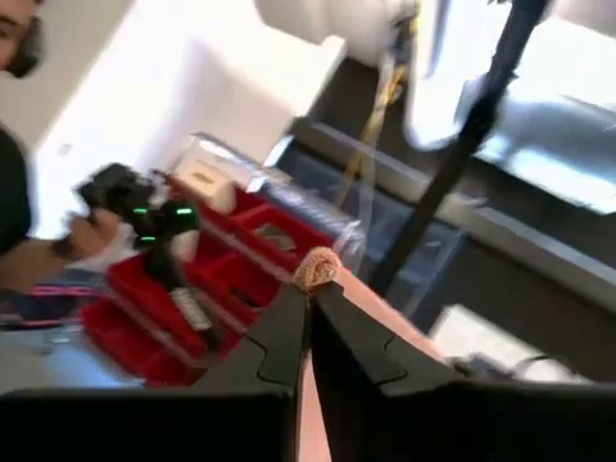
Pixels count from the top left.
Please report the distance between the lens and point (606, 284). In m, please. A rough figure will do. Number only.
3.2
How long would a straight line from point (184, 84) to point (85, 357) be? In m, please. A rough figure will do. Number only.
2.3
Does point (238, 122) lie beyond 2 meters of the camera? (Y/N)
Y
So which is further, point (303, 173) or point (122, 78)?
point (303, 173)
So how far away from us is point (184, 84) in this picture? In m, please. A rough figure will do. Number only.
3.4
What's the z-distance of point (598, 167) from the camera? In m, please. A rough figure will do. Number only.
3.4
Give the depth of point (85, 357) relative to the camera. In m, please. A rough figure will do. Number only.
2.7
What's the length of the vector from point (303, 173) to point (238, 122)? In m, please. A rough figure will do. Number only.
0.8
